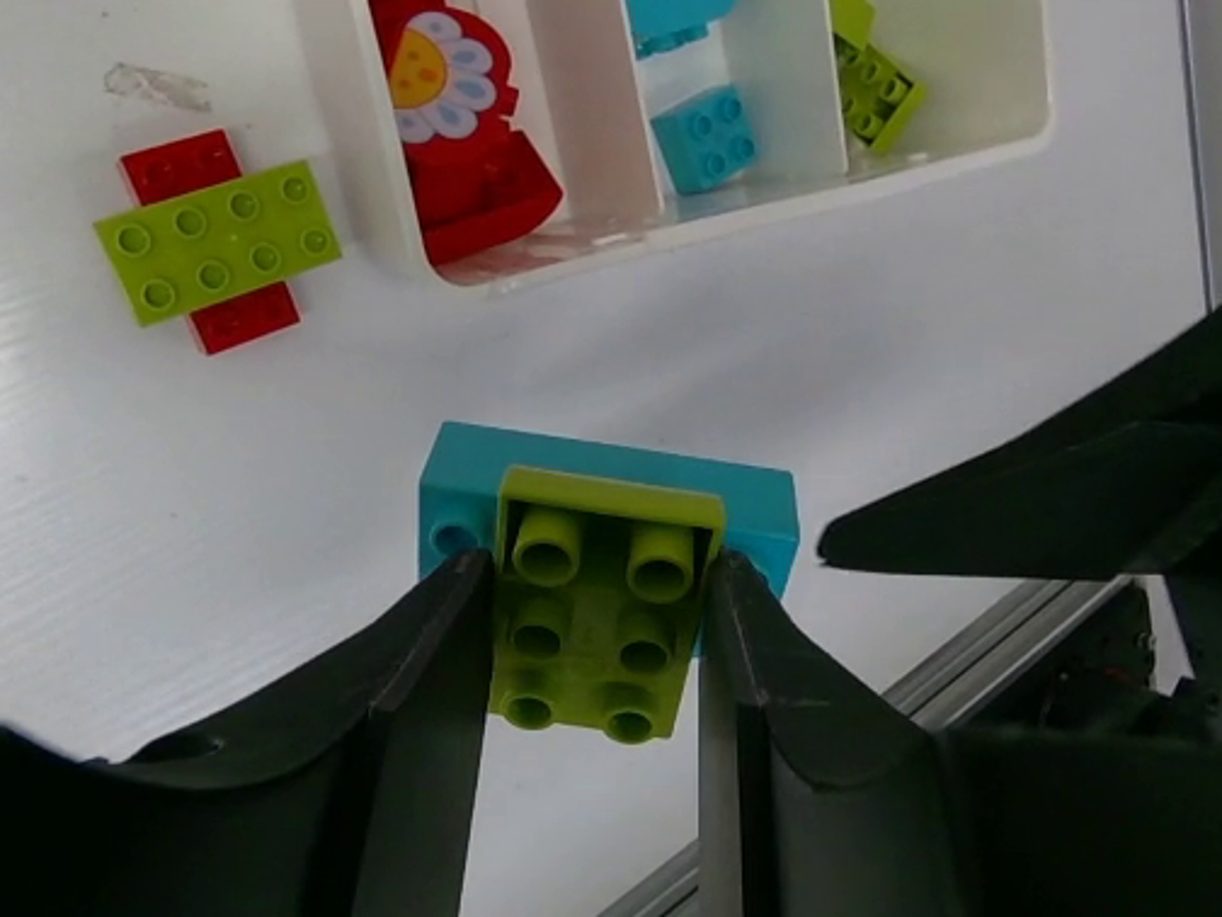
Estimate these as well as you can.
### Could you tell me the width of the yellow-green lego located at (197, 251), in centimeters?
approx. 3.1 cm

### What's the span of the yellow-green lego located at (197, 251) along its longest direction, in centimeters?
approx. 6.2 cm

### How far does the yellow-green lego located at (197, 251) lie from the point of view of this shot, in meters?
approx. 0.275 m

